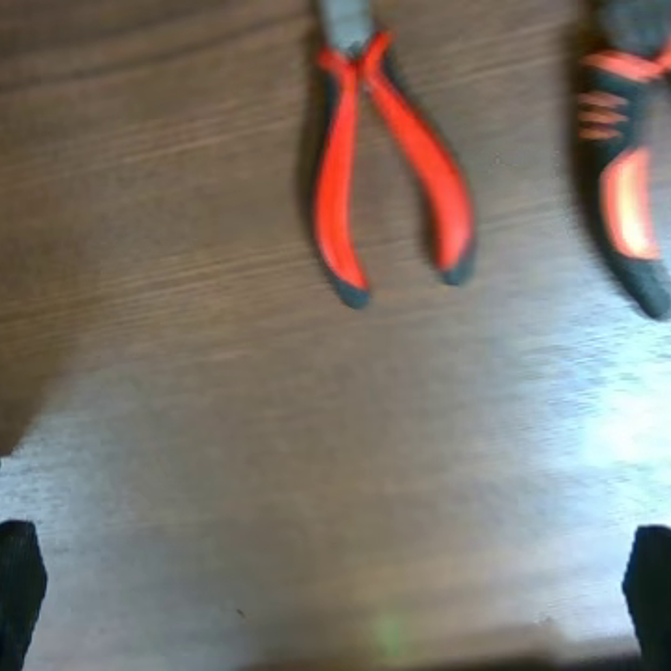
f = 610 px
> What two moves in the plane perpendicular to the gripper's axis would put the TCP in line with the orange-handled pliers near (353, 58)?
right by 0.005 metres, up by 0.071 metres
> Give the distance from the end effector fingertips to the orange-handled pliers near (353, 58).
0.142 metres
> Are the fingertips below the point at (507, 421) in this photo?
yes
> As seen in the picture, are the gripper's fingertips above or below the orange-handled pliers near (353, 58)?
below
